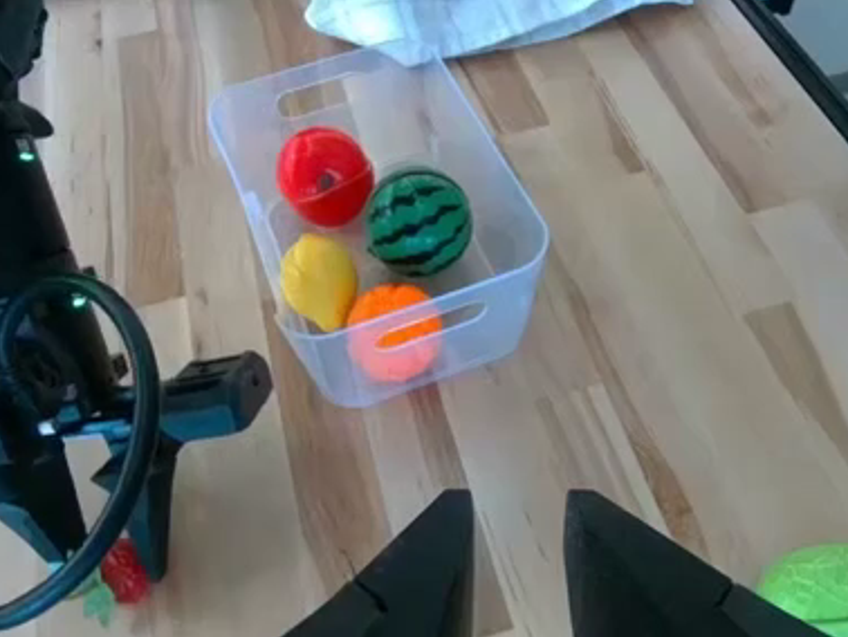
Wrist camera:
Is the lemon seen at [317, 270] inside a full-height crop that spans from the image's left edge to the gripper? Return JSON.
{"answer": "yes"}
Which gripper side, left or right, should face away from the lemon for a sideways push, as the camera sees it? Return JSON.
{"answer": "right"}
